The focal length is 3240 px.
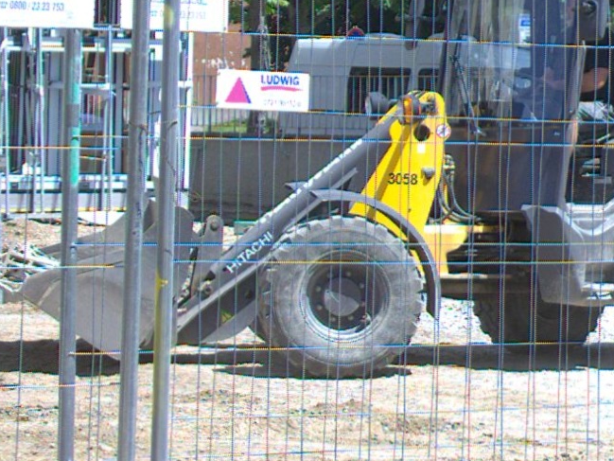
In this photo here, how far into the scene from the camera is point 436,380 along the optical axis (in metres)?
18.7

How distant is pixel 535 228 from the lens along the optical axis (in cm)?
1984

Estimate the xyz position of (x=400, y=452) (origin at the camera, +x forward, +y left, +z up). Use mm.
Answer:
(15440, -446, -1049)

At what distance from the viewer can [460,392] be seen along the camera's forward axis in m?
18.3

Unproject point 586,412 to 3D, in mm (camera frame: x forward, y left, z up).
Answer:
(17509, -1509, -976)

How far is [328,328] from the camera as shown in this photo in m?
18.8

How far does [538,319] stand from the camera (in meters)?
20.6

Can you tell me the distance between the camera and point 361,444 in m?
15.5

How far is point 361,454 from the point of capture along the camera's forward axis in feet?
50.1

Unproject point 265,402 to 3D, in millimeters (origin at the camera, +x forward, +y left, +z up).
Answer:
(17087, 216, -900)

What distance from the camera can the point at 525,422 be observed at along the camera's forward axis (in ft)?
55.2

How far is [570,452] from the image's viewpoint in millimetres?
15615
